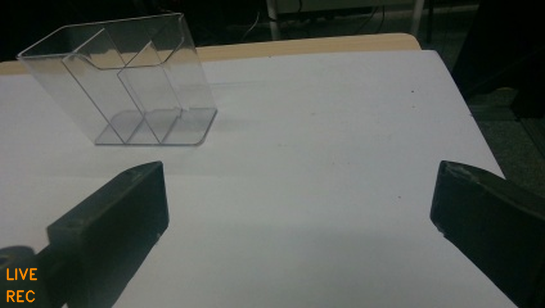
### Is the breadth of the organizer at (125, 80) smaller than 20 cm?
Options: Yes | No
Yes

